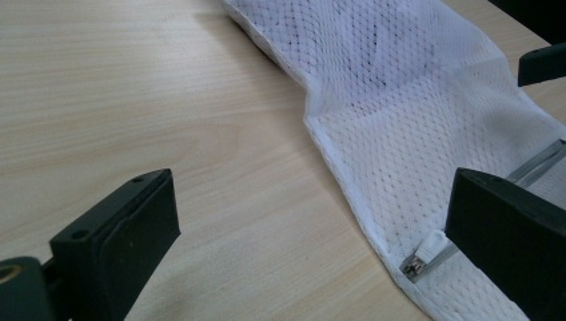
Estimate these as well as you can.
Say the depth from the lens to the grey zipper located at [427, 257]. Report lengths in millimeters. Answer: approximately 159 mm
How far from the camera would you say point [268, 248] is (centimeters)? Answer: approximately 14.7 cm
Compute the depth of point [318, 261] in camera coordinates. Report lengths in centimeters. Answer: approximately 15.1 cm
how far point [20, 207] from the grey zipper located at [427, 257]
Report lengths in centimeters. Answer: approximately 20.3 cm
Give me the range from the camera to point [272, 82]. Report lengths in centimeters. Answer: approximately 22.3 cm
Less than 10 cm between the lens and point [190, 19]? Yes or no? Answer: no
